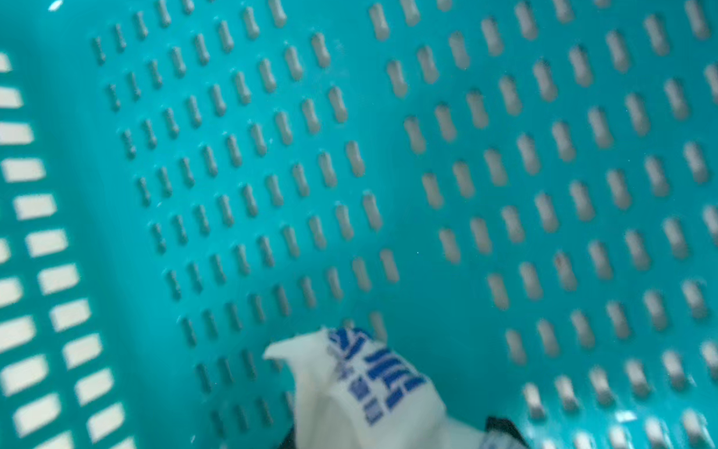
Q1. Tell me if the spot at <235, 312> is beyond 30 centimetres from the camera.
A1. no

